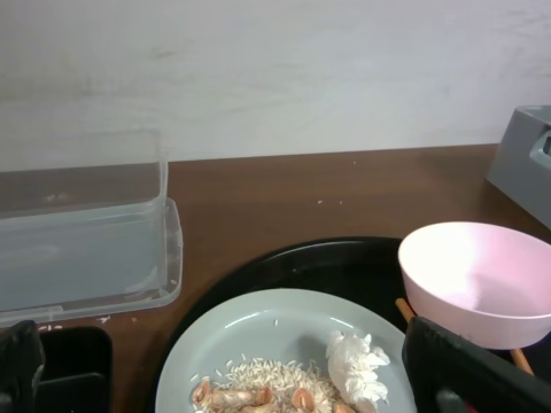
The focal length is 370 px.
Prompt: Turned upside down, would this picture show the wooden chopstick at pixel (519, 353) on the gripper's right?
Response: no

Prompt: Could a small leftward step, from the camera's view, help line the gripper up with the wooden chopstick at pixel (519, 353)?
Response: no

